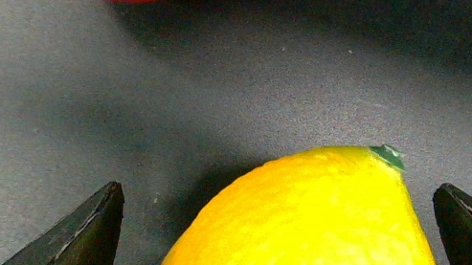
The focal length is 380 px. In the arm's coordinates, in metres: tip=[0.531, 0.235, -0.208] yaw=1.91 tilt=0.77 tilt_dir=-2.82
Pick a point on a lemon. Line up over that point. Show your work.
Lemon: pixel (302, 252)
Spot straight below the gripper: (274, 197)
Gap right in the picture ≈ 0.001 m
Gap up in the picture ≈ -0.009 m
Picture right, in the arm's axes = (cos(yaw), sin(yaw)) = (cos(1.91), sin(1.91)) = (-0.333, 0.943)
Picture up, in the arm's axes = (-sin(yaw), cos(yaw)) = (-0.943, -0.333)
Move = gap right · picture right + gap up · picture up = 0.001 · (-0.333, 0.943) + (-0.009) · (-0.943, -0.333) = (0.008, 0.004) m
New position = tip + move = (0.531, 0.235) + (0.008, 0.004) = (0.539, 0.239) m
Length of the move = √(0.008² + 0.004²) = 0.009 m
Lined up already (within 0.02 m)? 0.009 < 0.02, so yes
